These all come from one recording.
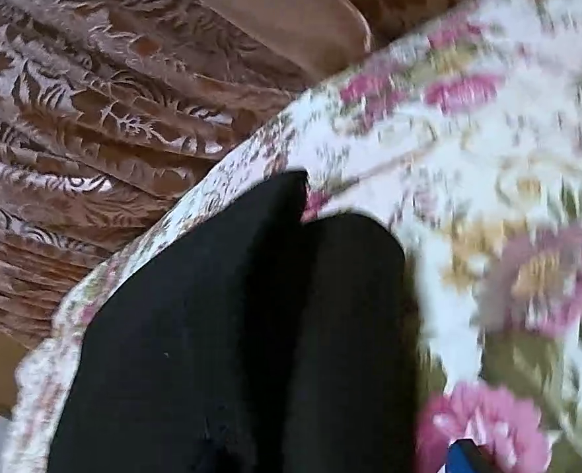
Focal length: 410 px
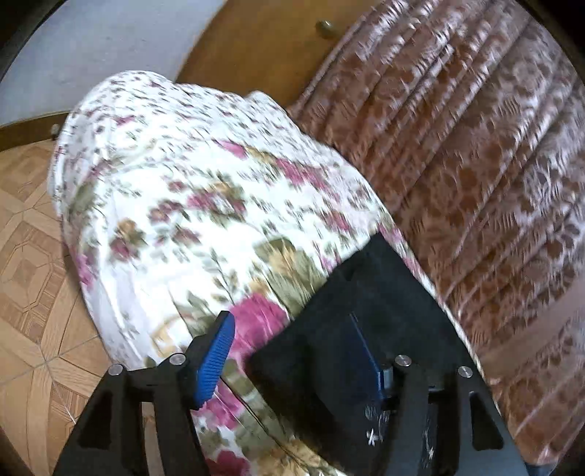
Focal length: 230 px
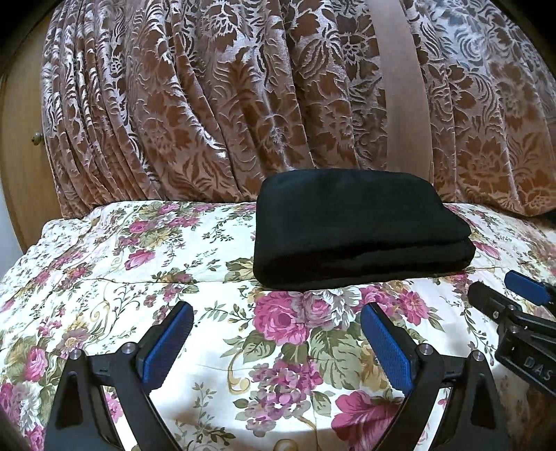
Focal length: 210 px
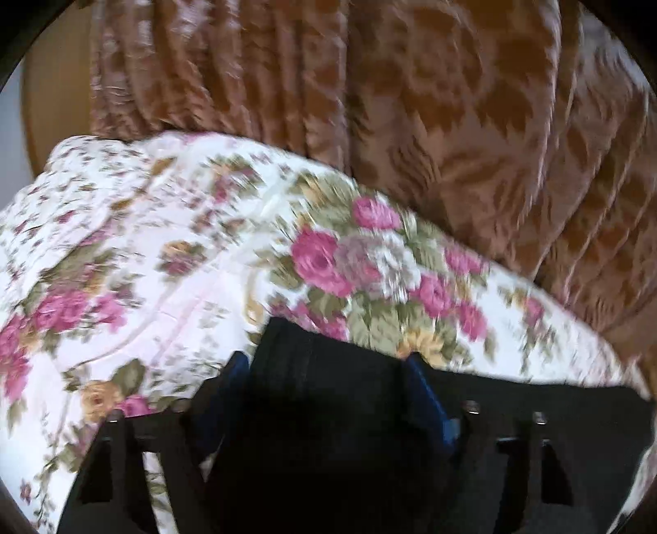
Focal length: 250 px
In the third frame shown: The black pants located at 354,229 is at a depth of 205 mm.
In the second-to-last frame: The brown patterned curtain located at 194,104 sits 352 mm from the camera.
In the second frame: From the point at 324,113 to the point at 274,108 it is 156 mm.
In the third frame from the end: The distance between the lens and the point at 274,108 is 587 mm.
